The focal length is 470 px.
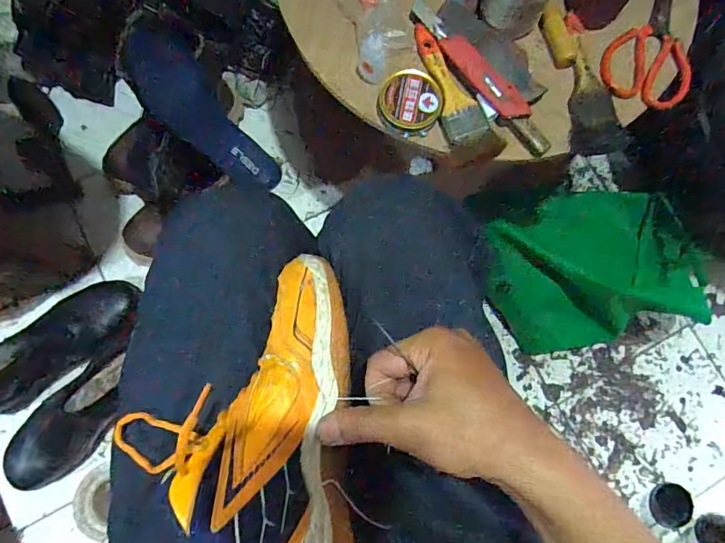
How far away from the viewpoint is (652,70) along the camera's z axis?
55.6 cm

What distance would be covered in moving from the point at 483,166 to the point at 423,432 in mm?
360

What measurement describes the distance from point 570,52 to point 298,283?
44.0cm

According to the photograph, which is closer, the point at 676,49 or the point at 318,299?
the point at 318,299

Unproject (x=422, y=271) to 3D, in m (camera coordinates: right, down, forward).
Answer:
(0.072, 0.000, 0.567)

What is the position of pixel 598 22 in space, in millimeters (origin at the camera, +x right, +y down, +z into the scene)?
(278, -293, 557)

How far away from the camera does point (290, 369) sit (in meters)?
0.31

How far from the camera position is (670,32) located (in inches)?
22.29

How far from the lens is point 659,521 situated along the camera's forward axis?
0.79 m

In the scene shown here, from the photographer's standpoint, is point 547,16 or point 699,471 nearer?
point 547,16

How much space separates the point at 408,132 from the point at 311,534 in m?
0.41

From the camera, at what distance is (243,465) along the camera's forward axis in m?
0.28

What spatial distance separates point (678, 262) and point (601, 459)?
0.35 m

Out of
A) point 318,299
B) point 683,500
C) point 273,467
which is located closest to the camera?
point 273,467

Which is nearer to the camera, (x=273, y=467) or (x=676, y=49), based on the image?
(x=273, y=467)

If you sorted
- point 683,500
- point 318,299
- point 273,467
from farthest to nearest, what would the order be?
point 683,500 → point 318,299 → point 273,467

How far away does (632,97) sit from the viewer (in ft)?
1.80

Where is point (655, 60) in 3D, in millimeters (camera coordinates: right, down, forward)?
(345, -249, 558)

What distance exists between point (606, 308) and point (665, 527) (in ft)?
1.23

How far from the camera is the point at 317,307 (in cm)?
32.9

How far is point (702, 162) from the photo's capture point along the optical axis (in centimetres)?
74.3

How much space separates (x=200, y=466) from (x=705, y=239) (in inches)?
32.03

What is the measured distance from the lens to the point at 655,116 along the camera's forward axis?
32.11 inches
